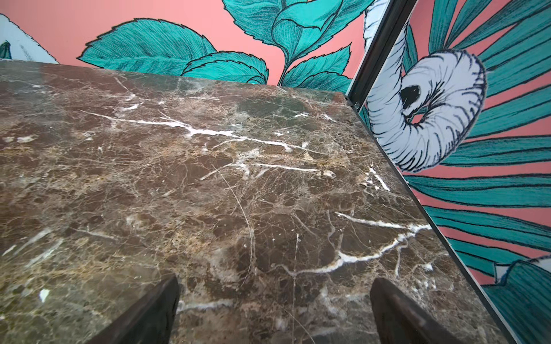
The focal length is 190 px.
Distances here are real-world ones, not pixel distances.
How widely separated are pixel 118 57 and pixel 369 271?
0.491 meters

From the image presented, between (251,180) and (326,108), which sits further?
(326,108)

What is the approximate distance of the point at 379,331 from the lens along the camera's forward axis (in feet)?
0.270

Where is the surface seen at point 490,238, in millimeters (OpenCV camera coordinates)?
(264, 69, 233)

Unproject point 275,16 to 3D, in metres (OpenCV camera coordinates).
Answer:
(0.004, -0.264, 0.337)

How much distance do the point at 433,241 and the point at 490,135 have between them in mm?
143

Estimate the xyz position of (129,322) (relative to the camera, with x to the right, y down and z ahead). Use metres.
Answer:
(-0.050, 0.047, 0.067)

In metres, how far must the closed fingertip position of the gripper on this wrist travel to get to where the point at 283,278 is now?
0.079

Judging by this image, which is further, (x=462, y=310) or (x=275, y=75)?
(x=275, y=75)

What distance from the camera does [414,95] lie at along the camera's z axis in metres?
0.329

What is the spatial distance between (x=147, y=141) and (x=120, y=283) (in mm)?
152

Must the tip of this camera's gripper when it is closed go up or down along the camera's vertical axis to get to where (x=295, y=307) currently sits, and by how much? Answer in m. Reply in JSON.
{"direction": "down", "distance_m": 0.047}

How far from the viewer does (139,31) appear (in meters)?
0.325

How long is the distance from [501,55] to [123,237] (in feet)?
1.426

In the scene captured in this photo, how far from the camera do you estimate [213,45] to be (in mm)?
354

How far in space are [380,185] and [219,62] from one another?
350 mm

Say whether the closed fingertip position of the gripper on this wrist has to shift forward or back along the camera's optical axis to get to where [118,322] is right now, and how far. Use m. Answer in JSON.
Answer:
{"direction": "back", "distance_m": 0.027}

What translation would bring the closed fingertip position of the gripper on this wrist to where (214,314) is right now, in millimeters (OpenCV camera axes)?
(-43, 45, 49)

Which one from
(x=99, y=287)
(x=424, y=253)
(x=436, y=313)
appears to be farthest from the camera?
(x=424, y=253)

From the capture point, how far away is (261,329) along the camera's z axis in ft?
0.467

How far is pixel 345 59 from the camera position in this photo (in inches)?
15.97

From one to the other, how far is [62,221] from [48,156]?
3.41 inches

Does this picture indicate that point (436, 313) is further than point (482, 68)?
No

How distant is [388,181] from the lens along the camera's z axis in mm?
263

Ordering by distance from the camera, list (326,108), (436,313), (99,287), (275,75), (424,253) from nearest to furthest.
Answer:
(99,287) → (436,313) → (424,253) → (326,108) → (275,75)

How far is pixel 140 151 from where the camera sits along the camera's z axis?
0.740 feet

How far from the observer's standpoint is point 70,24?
0.305 metres
